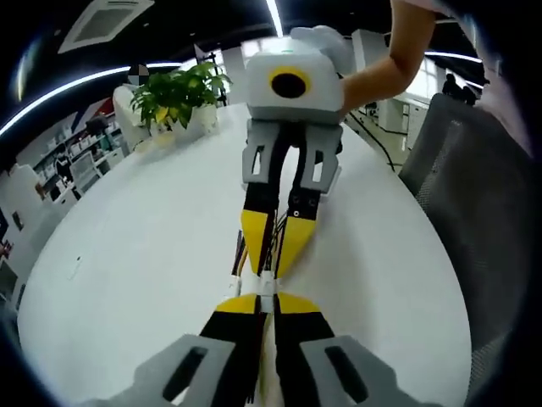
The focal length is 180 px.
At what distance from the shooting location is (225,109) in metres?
1.242

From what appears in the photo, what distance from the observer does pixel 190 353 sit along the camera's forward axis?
0.045 m

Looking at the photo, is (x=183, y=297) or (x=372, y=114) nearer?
(x=183, y=297)

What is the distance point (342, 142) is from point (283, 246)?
0.349 meters

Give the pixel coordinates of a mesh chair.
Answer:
(487, 203)

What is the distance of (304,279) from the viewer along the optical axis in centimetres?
14.6

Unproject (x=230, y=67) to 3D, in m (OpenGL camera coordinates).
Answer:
(-1.098, 3.968, -3.741)

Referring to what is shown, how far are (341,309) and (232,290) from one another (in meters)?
0.089

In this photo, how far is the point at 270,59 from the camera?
8.5 cm

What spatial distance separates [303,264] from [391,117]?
364.3 centimetres

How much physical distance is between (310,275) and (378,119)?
13.305 feet

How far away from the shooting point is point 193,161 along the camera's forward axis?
412mm

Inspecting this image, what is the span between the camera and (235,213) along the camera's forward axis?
230 mm

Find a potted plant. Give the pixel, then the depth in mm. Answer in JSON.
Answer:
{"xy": [177, 95], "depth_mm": 449}

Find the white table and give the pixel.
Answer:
(118, 254)

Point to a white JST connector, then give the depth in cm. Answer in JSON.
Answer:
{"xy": [266, 285], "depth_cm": 12.3}

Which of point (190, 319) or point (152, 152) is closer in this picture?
point (190, 319)

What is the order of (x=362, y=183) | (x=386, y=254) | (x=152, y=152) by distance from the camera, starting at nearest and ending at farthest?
(x=386, y=254) → (x=362, y=183) → (x=152, y=152)

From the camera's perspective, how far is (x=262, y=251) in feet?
0.443

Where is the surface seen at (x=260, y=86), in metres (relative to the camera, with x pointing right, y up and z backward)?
(-0.007, 0.085, -0.102)

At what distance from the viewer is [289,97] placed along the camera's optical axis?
4.23 inches
